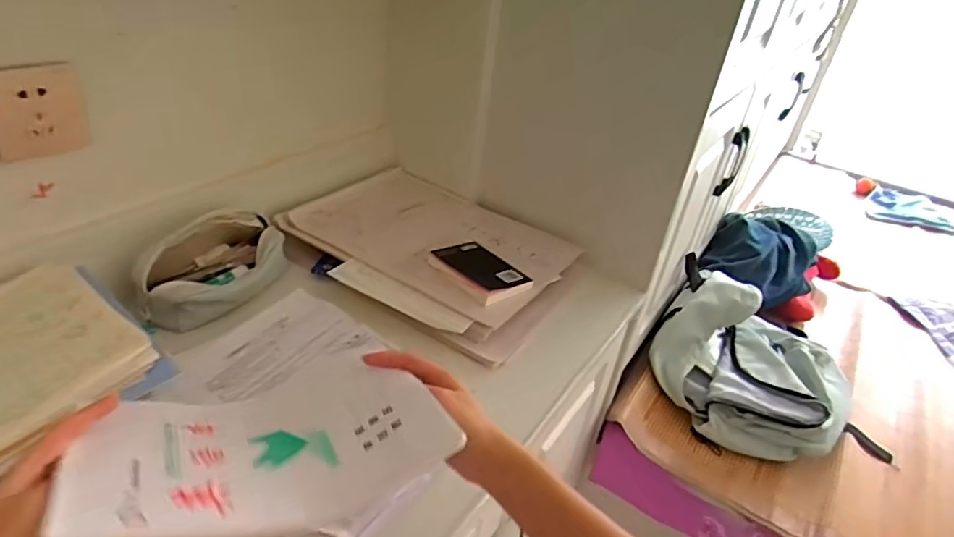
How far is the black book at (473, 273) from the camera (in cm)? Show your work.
Edges: (426, 255), (532, 286)
Physical size ≈ 15.3 cm
Apparent size = √((532 - 426)² + (286 - 255)²) = 110 px
Focal length ≈ 560 px
Distance = focal length · physical size / apparent size = 560 · 15.3 / 110 = 77.9 cm
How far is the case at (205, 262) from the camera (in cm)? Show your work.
Edges: (139, 313), (282, 232)
Physical size ≈ 21.1 cm
Apparent size = √((282 - 139)² + (313 - 232)²) = 164 px
Distance = focal length · physical size / apparent size = 560 · 21.1 / 164 = 72.0 cm
